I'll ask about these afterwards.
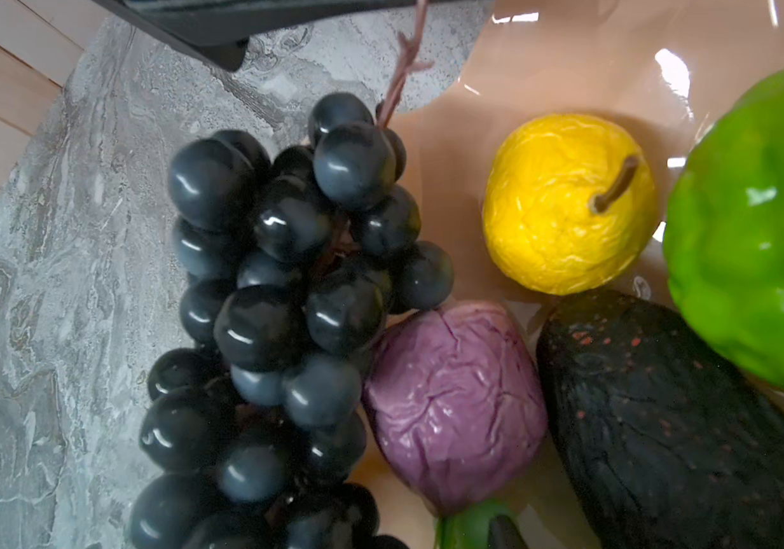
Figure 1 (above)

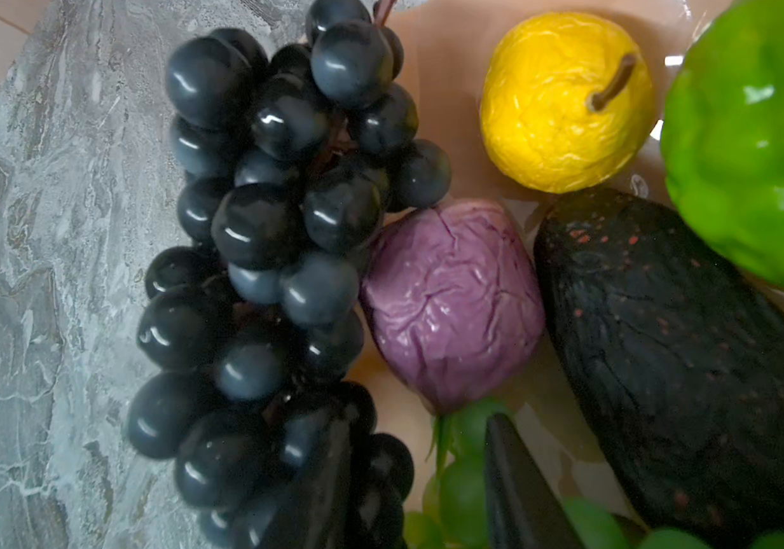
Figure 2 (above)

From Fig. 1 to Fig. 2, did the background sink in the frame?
no

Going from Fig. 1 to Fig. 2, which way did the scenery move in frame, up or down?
up

